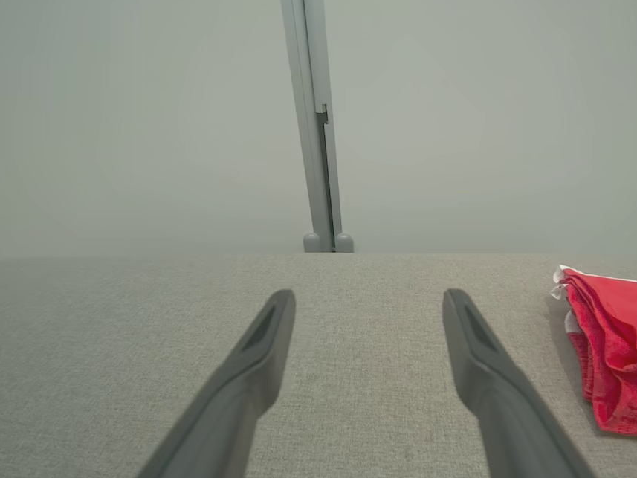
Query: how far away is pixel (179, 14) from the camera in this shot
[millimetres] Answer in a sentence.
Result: Looking through the camera, pixel (179, 14) is about 674 mm away.
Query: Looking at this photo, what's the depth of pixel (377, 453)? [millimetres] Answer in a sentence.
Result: Seen from the camera, pixel (377, 453) lies at a depth of 221 mm.
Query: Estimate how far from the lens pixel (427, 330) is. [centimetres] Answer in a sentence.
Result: The distance from the camera to pixel (427, 330) is 31.6 cm.
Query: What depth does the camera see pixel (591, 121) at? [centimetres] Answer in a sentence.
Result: The distance from the camera to pixel (591, 121) is 59.8 cm.
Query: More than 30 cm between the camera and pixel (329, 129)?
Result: yes
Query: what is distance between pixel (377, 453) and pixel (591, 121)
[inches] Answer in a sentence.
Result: From pixel (377, 453) to pixel (591, 121) it is 26.5 in.
